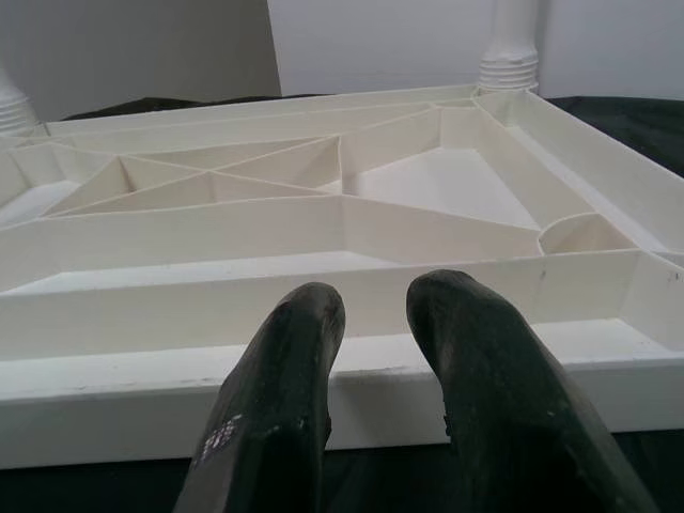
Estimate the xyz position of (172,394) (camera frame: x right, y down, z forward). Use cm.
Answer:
(-4.6, 3.9, 11.8)

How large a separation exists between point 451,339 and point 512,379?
0.049 feet

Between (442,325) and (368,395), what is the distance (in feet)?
0.158

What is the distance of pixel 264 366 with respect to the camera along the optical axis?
6.5cm

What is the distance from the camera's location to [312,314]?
2.96 inches

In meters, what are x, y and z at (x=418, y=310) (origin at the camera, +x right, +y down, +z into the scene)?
(0.017, 0.013, 0.095)

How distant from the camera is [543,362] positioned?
6.4 cm

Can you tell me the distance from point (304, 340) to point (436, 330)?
0.028 meters

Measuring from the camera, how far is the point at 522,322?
0.072 m

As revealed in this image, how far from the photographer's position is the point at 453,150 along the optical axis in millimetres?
311

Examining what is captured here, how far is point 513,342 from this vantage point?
0.215 ft

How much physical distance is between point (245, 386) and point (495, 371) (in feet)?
0.121

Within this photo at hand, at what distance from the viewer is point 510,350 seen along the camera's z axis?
0.065 meters

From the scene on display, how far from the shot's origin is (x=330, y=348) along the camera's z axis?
0.077 m

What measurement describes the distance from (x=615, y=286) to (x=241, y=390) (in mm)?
133

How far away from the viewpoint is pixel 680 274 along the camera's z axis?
118mm

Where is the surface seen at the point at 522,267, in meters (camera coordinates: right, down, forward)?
(0.057, 0.005, 0.137)
